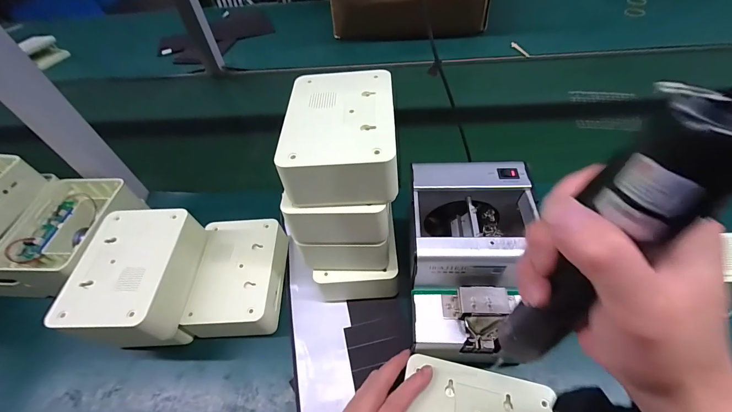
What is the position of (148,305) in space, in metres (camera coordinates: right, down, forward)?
(-0.214, 0.098, 0.315)

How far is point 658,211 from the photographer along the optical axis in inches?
4.82

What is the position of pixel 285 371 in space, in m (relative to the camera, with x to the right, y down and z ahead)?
(-0.093, 0.191, 0.369)

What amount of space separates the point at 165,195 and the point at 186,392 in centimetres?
32.8

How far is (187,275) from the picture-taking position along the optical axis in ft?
1.223

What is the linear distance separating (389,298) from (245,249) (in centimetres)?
19.6

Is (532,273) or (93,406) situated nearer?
(532,273)

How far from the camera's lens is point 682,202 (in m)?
0.117

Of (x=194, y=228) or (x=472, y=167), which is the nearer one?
(x=472, y=167)

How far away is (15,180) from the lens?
16.28 inches

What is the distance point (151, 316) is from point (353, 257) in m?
0.211

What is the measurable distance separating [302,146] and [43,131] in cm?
37.0

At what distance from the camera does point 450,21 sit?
803mm

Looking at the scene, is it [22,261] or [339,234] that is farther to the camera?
[22,261]

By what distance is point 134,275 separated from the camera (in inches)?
13.15

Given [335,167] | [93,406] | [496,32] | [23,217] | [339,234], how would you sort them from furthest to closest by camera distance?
1. [496,32]
2. [23,217]
3. [93,406]
4. [339,234]
5. [335,167]

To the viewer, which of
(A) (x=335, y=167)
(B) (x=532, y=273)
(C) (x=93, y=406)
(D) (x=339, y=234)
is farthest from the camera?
(C) (x=93, y=406)

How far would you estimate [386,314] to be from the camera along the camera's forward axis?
15.93 inches

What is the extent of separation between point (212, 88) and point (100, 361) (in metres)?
0.644

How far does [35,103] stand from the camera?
37.5 cm

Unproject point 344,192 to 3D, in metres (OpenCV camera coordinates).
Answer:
(-0.019, -0.012, 0.289)

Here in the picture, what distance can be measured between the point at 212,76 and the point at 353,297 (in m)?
0.697

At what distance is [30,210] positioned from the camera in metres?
0.421
